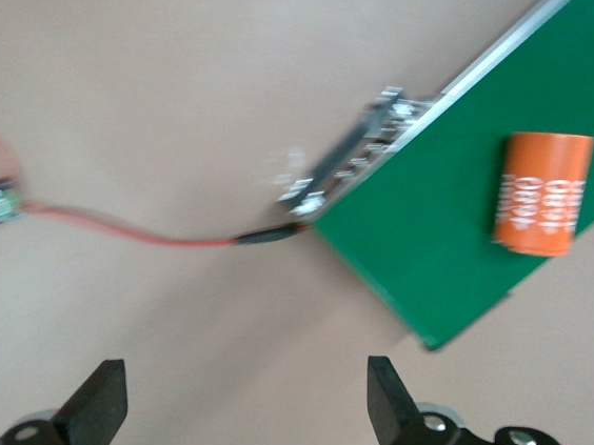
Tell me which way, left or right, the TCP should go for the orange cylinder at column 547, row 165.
right
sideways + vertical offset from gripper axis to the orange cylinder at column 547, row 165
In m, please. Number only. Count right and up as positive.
0.19, 0.08
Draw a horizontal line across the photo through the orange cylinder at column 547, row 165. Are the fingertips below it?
yes
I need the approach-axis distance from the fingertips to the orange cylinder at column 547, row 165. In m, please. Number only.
0.12
